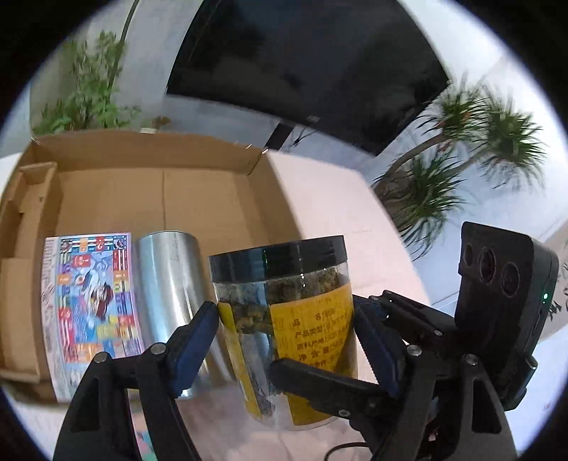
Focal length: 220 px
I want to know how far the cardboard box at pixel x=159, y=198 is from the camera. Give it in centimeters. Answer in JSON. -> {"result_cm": 30.1}
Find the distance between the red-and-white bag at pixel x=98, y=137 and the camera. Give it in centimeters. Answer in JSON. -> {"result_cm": null}
